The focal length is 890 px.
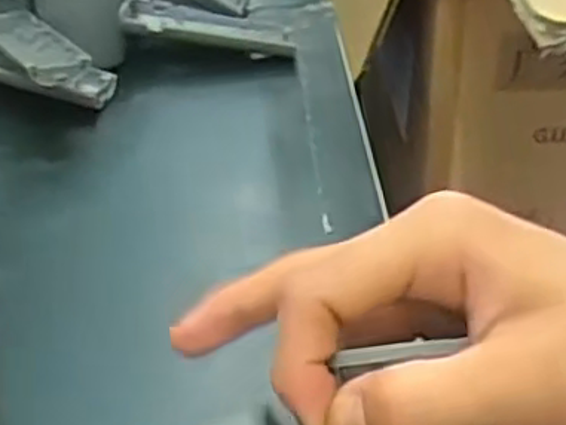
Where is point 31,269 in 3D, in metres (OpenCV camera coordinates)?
(-0.106, 0.024, 0.374)

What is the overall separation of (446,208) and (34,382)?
0.183m

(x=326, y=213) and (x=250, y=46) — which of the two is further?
(x=250, y=46)

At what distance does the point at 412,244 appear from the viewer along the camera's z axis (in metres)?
0.213

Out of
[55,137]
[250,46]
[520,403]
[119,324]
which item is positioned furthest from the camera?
[250,46]

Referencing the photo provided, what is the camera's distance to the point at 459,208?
0.711 feet

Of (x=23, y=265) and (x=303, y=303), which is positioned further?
(x=23, y=265)

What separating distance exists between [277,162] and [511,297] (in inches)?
10.41

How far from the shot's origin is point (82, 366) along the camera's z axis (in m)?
0.338

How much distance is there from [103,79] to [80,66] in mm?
49

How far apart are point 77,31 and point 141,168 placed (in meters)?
0.139

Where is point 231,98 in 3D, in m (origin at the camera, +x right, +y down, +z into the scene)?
(-0.030, -0.065, 0.516)

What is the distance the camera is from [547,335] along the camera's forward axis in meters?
0.189

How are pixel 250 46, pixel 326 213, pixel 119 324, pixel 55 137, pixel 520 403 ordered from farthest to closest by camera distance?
pixel 250 46, pixel 55 137, pixel 326 213, pixel 119 324, pixel 520 403

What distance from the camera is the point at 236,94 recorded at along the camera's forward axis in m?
0.521

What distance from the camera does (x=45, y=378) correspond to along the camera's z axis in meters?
0.329

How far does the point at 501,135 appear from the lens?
0.546 meters

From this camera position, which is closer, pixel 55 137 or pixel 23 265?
pixel 23 265

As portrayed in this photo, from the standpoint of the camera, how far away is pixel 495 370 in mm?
188

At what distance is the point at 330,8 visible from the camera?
646 mm

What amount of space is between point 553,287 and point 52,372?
0.204 m

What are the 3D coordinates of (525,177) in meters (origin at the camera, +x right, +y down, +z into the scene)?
(0.154, -0.022, 0.563)

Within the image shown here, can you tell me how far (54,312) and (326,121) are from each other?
0.203 metres
